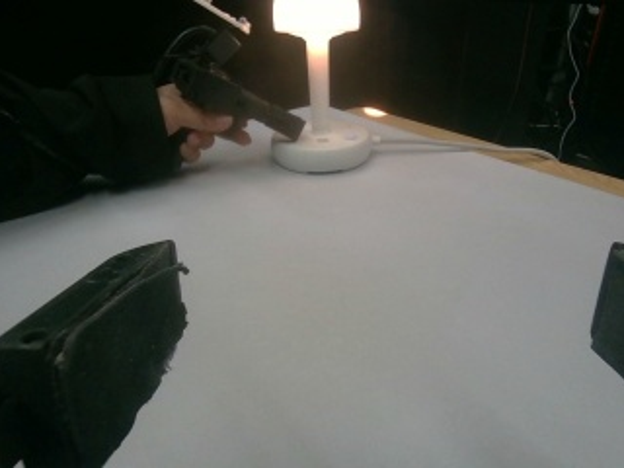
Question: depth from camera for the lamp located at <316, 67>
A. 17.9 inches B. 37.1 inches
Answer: A. 17.9 inches

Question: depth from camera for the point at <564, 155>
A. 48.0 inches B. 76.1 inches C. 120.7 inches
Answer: B. 76.1 inches

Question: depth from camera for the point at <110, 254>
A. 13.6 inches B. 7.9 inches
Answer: A. 13.6 inches

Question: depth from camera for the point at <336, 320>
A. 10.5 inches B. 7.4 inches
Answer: A. 10.5 inches

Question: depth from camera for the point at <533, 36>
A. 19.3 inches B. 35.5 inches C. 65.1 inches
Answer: C. 65.1 inches

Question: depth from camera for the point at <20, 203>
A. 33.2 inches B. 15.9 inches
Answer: B. 15.9 inches

